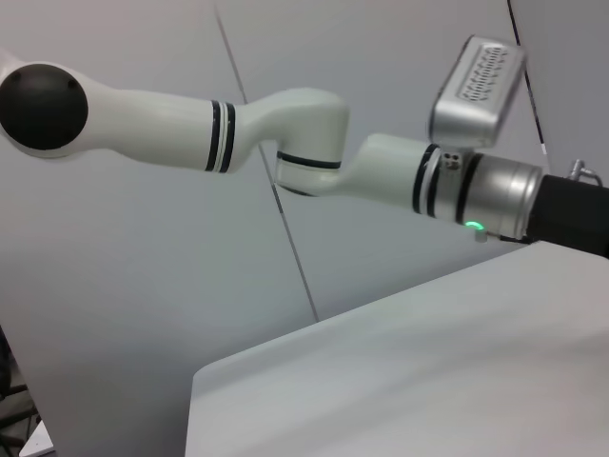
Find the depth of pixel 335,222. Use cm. Roughly 86.9 cm.
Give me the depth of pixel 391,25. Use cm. Roughly 83.2 cm.
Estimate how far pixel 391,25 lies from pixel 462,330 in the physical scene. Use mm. That's roughly 444 mm.
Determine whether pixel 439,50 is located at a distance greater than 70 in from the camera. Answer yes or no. no
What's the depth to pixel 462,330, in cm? About 68.2 cm from the camera.
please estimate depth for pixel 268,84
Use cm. Somewhere near 82.0 cm.
